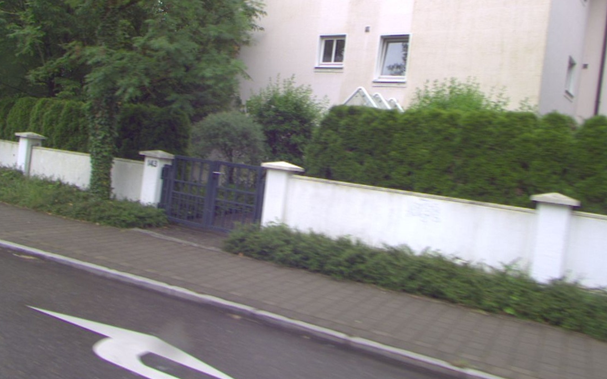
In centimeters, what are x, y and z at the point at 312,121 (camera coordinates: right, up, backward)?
(20, 157, -1311)

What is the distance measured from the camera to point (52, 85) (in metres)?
15.1

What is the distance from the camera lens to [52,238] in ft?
25.1

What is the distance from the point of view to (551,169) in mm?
7352

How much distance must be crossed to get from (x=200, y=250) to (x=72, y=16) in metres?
9.78

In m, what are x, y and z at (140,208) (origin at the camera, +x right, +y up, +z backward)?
(-2.87, -0.32, -9.48)

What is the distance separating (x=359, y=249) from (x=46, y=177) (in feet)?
24.9

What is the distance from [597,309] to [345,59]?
1086 cm

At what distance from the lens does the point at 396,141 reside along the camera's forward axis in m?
8.31

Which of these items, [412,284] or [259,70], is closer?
[412,284]

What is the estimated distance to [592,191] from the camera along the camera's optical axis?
709 centimetres

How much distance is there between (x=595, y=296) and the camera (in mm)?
6268

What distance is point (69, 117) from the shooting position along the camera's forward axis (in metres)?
11.8

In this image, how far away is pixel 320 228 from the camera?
847 cm

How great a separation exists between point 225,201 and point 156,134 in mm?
1958

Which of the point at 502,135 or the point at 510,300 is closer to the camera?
the point at 510,300

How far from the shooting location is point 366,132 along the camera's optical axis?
8.47m

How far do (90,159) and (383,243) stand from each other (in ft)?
21.0

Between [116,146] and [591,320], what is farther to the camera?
[116,146]

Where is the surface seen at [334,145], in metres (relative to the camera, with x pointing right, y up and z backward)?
(0.48, 0.68, -8.68)

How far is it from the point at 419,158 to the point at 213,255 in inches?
129

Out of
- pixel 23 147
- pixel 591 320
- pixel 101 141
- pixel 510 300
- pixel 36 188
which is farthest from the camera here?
pixel 23 147

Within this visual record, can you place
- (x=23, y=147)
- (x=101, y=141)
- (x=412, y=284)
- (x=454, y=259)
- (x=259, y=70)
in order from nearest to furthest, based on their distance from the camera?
(x=412, y=284)
(x=454, y=259)
(x=101, y=141)
(x=23, y=147)
(x=259, y=70)
